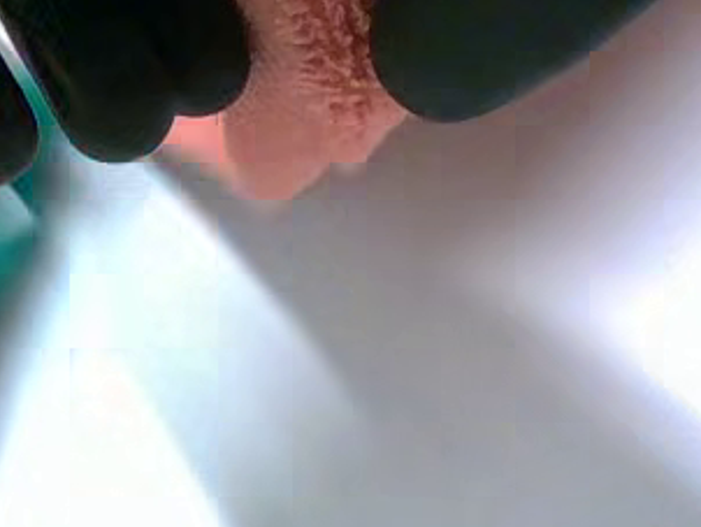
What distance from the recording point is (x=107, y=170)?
0.376 meters

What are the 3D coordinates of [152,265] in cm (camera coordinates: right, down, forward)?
(-7.3, 0.1, 33.2)

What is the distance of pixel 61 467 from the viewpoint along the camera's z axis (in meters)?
0.300

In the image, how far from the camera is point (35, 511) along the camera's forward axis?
0.295 metres

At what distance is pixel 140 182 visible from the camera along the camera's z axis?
361mm

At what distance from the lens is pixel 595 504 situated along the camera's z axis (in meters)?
0.243

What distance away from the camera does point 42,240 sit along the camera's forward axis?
0.371 meters

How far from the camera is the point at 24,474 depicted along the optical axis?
0.305 meters

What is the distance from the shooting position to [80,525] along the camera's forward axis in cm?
28.5

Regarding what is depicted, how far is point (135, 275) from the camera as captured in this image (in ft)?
1.093
